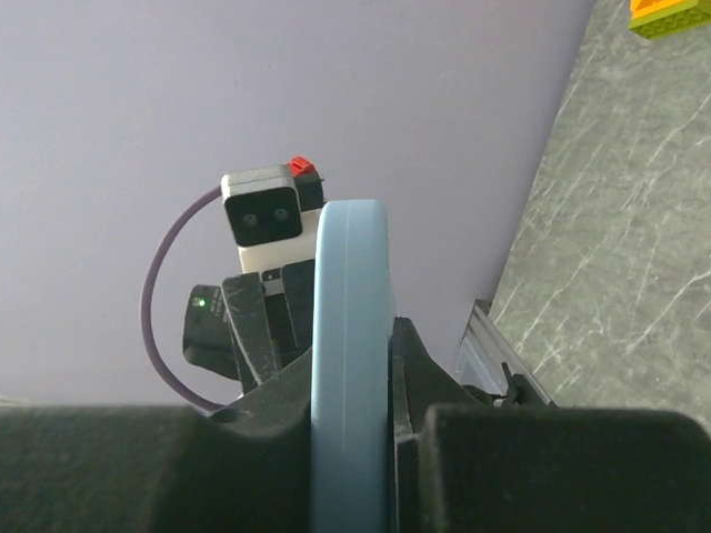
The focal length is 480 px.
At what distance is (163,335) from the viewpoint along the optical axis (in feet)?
2.622

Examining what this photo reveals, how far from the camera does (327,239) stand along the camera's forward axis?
0.323 ft

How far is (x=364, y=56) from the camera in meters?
0.676

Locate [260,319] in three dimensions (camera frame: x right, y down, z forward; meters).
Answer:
(-0.050, 0.028, 0.262)

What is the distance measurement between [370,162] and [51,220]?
466 mm

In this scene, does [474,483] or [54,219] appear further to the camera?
[54,219]

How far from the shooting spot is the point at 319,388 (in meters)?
0.082

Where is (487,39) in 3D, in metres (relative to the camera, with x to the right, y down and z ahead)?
(0.191, -0.329, 0.681)

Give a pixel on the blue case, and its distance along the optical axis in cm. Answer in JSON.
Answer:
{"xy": [350, 368], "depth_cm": 8.4}

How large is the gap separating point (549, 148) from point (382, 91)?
0.857 feet

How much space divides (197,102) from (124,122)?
101mm

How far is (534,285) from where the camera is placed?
26.56 inches

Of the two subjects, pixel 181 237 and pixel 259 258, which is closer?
pixel 259 258

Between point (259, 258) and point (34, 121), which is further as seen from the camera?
point (34, 121)

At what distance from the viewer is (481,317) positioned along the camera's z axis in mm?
815

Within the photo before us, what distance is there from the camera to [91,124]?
67.9cm

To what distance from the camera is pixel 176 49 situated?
654mm

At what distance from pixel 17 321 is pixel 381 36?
0.690 m
